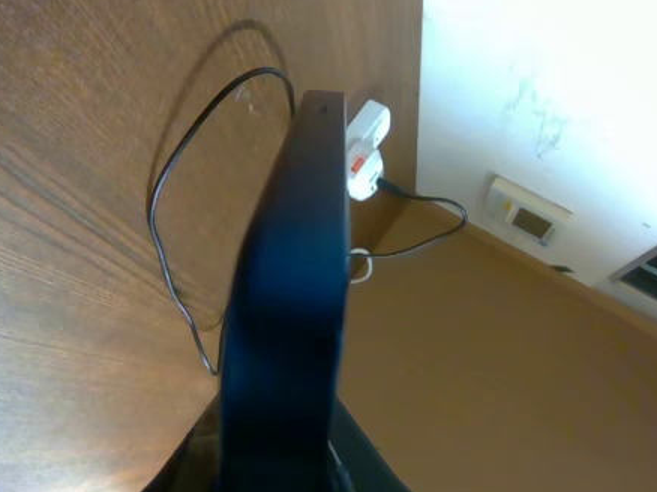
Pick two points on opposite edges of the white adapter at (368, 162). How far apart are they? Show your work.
Real size ≈ 11.0 cm
Edge pixels: (368, 101), (368, 197)
Size in pixels = 197 − 101 = 96 px
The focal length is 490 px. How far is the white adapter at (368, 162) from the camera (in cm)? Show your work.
Depth = focal length × real size ÷ size in pixels = 490 × 11.0 ÷ 96 = 56.1 cm
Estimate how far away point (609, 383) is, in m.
0.810
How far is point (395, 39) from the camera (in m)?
0.529
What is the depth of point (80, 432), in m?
0.455
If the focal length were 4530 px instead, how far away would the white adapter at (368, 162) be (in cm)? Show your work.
Depth = focal length × real size ÷ size in pixels = 4530 × 11.0 ÷ 96 = 519.1 cm
